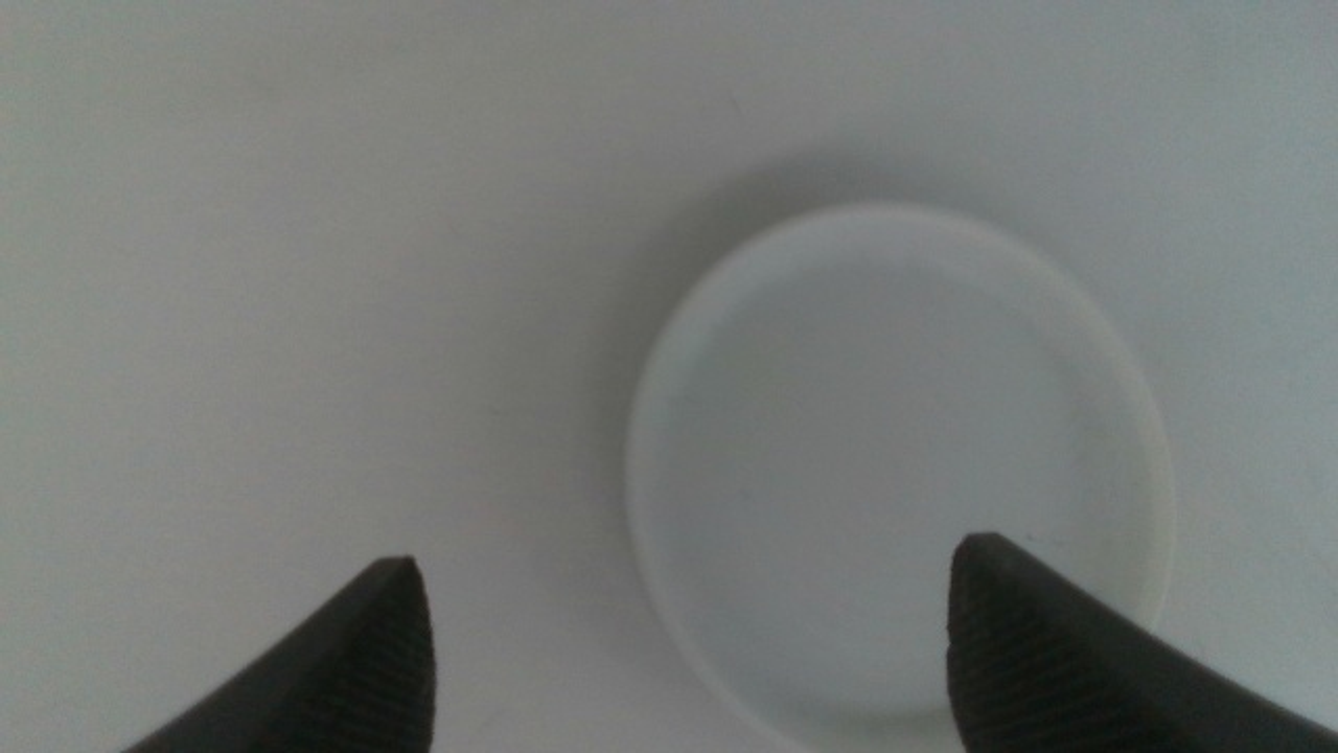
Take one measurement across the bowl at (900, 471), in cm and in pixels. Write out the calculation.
Real size ≈ 20.2 cm
Edges: (664, 615), (1112, 331)
Apparent size = √((1112 - 664)² + (615 - 331)²) = 530 px
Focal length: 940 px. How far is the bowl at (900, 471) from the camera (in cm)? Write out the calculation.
Distance = focal length × real size / apparent size = 940 × 20.2 / 530 = 35.8 cm
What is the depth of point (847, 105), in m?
0.373
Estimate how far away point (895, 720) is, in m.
0.319
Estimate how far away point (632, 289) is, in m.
0.343
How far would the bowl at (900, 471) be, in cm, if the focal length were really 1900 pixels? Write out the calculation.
Distance = focal length × real size / apparent size = 1900 × 20.2 / 530 = 72.4 cm
